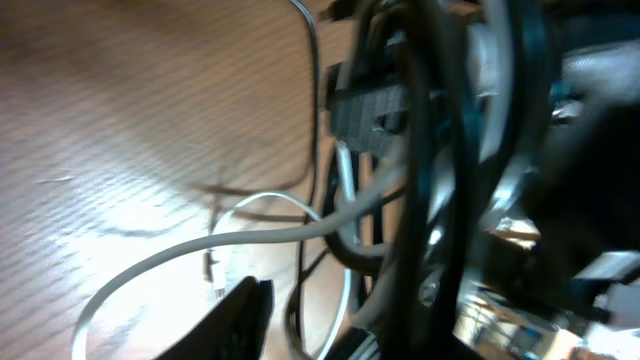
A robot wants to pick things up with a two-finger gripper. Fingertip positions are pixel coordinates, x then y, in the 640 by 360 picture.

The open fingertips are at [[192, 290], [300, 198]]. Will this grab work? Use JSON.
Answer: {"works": true}

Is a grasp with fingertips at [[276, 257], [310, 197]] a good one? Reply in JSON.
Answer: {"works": true}

